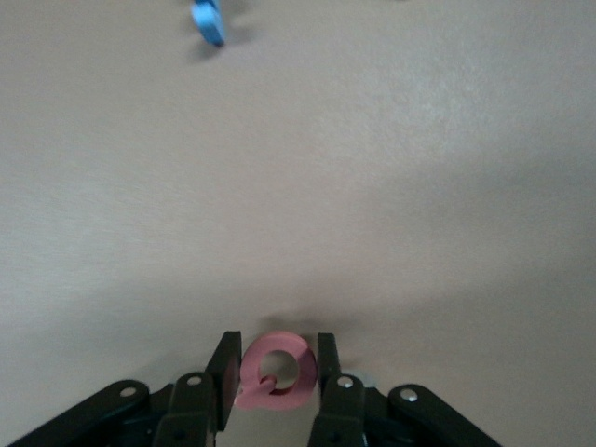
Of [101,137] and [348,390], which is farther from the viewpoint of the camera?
[101,137]

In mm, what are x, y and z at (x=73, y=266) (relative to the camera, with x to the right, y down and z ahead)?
(-112, 19, 176)

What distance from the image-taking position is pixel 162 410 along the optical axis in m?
0.108

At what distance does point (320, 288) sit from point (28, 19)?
0.188 m

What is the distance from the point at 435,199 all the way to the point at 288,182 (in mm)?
69

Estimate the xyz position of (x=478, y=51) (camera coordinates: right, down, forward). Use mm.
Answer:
(81, -80, 164)

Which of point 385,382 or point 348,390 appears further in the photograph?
point 385,382

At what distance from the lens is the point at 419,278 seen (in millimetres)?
170

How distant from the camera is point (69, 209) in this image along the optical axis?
17.4 centimetres

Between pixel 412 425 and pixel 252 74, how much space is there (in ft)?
0.503

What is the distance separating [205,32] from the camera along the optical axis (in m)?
0.153

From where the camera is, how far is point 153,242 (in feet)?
0.569

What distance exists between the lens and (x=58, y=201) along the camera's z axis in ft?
0.571

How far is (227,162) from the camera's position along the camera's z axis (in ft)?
0.558

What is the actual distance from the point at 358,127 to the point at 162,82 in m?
0.095

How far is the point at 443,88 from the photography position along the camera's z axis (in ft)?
0.541
